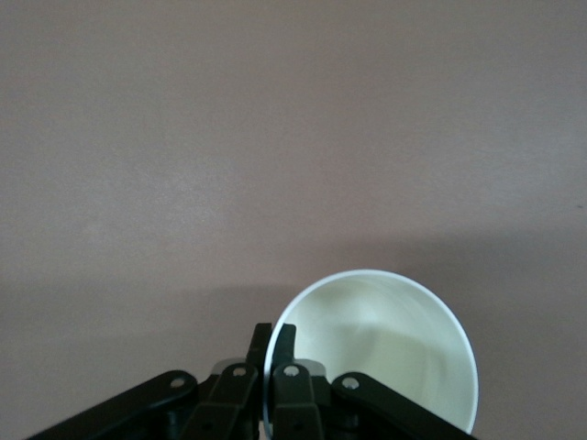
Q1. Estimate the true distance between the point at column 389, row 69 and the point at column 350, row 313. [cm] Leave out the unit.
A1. 16.9

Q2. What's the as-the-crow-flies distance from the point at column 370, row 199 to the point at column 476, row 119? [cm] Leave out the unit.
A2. 9.3

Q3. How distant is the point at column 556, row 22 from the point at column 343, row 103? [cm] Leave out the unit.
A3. 15.9

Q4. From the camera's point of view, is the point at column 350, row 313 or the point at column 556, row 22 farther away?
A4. point at column 556, row 22

